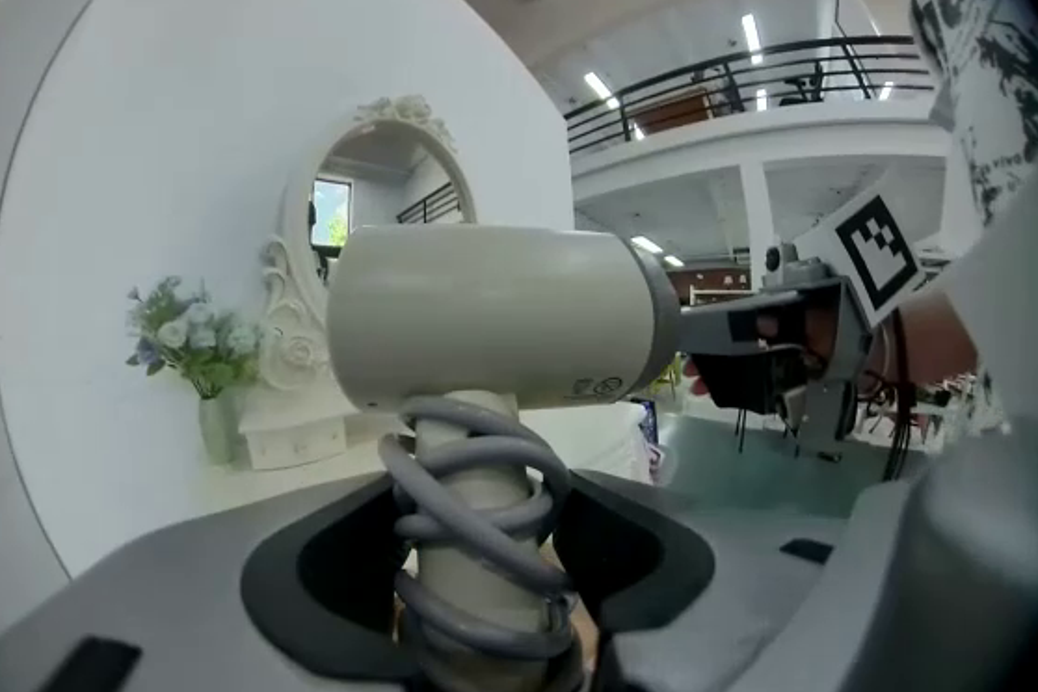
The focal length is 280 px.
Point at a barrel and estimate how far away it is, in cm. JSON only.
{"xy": [501, 317], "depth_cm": 7.5}
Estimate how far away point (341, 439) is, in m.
0.481
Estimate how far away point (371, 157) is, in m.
0.598
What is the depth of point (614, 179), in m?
2.694
